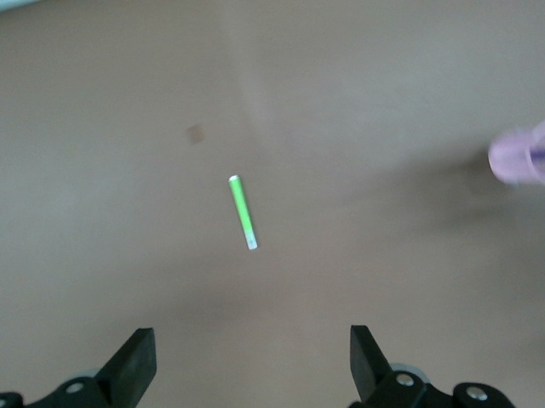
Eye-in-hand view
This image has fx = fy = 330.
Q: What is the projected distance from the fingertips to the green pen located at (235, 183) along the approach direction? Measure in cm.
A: 41.9 cm
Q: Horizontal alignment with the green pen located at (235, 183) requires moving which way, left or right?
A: left
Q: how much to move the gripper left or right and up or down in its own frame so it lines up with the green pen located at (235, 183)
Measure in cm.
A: left by 6.0 cm and up by 6.9 cm
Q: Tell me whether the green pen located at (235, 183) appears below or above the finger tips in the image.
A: above
